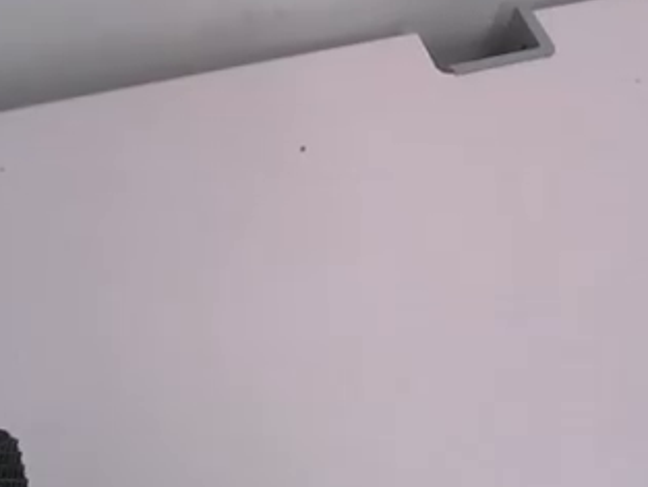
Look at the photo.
Operator: How far apart are point (290, 309) and point (448, 164) in real space, point to point?
Robot: 10.0 centimeters
Operator: What's the distance from my viewpoint to point (168, 183)?
Robot: 34.4 centimeters
Operator: Checking: how far is point (510, 475) from my camera right now?
Robot: 29.3 centimeters
Operator: Hey, which is nearer the camera, point (290, 309) or point (624, 52)?
Robot: point (290, 309)
Operator: Can you estimate how far point (46, 419) is from point (510, 475)?
Robot: 16.3 centimeters
Operator: Depth to point (352, 307), please.
Robot: 32.2 centimeters
